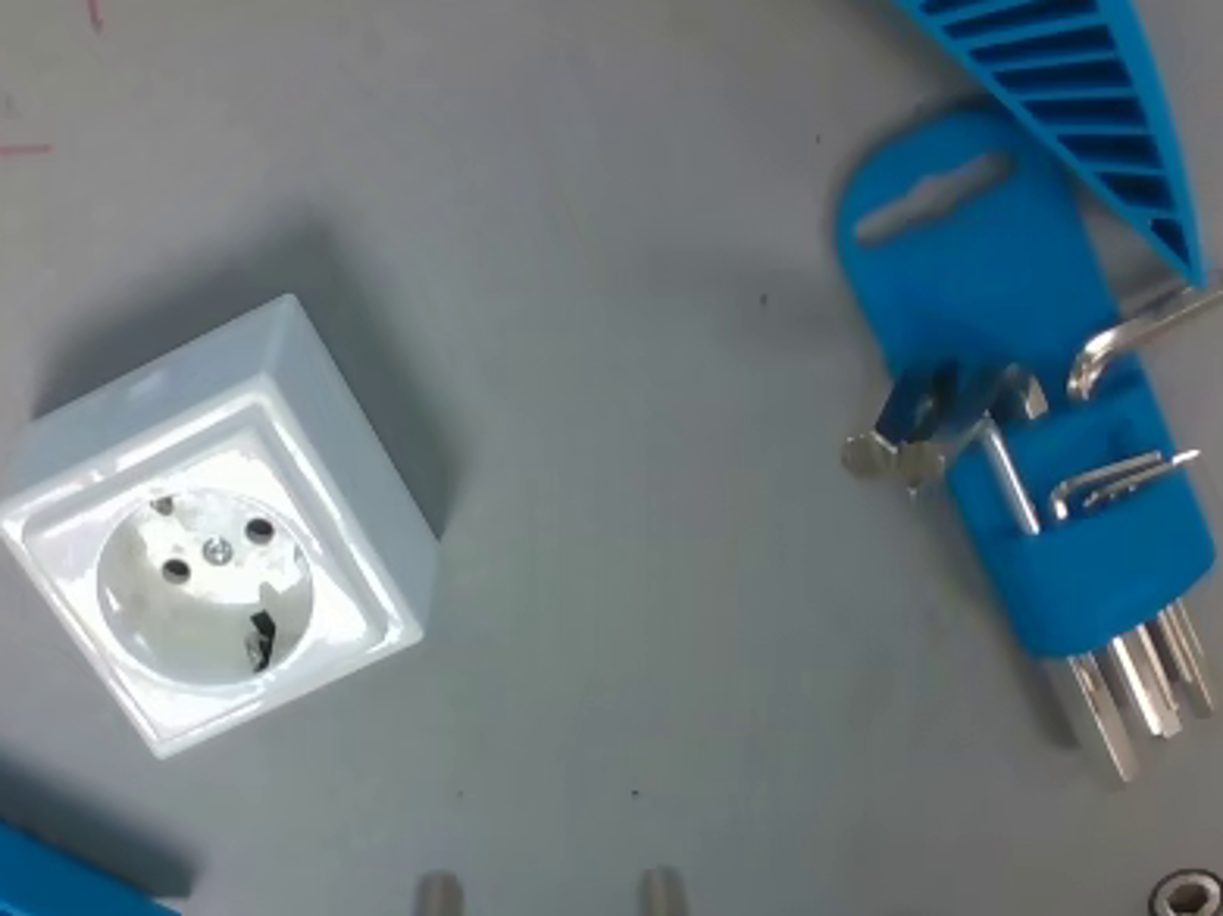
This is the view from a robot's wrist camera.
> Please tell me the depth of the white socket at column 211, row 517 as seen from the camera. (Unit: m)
0.366 m
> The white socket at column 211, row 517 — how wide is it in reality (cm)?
7.0 cm
